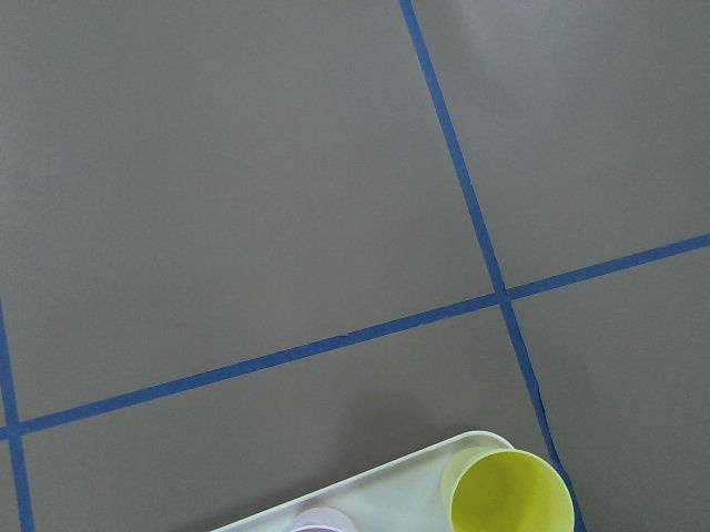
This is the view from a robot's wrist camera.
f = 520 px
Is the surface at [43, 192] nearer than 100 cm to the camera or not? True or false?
True
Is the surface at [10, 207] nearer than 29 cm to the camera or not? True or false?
False
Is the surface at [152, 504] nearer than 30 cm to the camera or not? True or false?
False
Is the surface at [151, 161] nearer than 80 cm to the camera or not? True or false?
True
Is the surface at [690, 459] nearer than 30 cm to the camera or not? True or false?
False
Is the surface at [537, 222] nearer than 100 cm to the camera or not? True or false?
True
